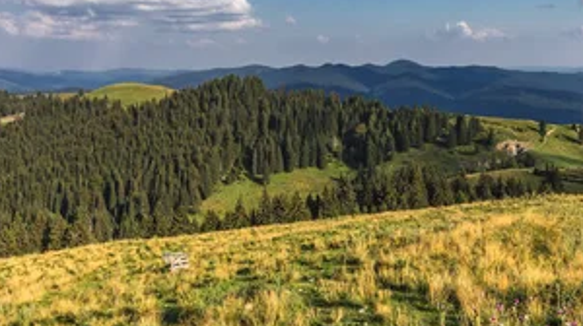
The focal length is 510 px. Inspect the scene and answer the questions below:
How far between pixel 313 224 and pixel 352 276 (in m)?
22.2

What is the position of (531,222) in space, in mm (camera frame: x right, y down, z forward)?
(8807, 2286, 17498)

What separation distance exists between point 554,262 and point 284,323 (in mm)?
6973

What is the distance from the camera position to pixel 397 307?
10.4 meters

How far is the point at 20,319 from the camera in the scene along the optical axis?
47.9 ft

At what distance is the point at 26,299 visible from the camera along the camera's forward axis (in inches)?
699

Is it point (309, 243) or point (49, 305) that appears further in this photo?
point (309, 243)

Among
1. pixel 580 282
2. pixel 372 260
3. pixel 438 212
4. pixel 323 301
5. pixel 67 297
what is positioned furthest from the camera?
pixel 438 212

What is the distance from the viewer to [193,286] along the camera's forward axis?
16.3 m

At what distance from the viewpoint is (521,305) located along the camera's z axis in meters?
9.47

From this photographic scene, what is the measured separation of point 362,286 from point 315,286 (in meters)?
1.74

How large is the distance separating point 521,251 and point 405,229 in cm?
772

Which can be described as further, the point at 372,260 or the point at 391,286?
the point at 372,260

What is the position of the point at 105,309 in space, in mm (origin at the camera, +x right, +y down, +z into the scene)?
(-4340, 3585, 14444)

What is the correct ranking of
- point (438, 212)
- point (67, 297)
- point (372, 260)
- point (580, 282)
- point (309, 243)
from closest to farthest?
point (580, 282), point (372, 260), point (67, 297), point (309, 243), point (438, 212)

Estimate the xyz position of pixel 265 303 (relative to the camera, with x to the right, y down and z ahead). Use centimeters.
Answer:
(-40, 295, 1144)

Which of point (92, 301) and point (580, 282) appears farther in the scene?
point (92, 301)

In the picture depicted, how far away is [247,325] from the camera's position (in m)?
10.6

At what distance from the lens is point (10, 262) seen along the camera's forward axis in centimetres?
3337

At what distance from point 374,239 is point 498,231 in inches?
187

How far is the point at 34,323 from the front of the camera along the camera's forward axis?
14.4m

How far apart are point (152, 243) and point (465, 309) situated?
26039 millimetres

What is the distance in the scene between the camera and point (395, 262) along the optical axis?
13.9 m
